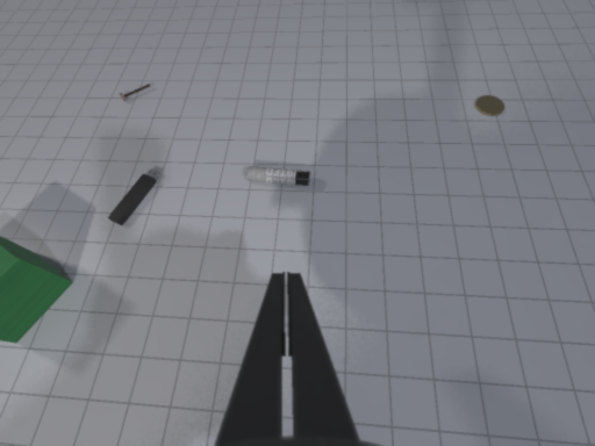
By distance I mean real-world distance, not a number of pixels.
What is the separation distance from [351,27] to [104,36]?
0.249 metres

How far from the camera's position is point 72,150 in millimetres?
259

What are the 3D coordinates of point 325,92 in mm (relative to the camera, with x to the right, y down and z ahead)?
(24, -110, 272)

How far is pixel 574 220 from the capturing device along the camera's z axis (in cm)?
20.6

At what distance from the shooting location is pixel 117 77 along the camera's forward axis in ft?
0.976

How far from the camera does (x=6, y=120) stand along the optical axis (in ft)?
0.918

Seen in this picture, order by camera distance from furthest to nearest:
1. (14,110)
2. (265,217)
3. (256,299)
1. (14,110)
2. (265,217)
3. (256,299)

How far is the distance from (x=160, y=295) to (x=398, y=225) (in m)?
0.156

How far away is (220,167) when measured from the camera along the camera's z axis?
0.242m

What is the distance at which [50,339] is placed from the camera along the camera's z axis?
0.190 meters

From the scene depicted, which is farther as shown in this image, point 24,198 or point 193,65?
point 193,65

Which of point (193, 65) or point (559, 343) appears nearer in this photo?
point (559, 343)

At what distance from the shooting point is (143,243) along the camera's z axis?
0.216 m

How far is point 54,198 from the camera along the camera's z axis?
238 millimetres

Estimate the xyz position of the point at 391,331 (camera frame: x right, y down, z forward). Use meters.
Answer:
(0.052, 0.061, 0.181)

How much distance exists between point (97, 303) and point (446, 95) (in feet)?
0.969

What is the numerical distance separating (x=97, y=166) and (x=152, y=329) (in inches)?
5.53
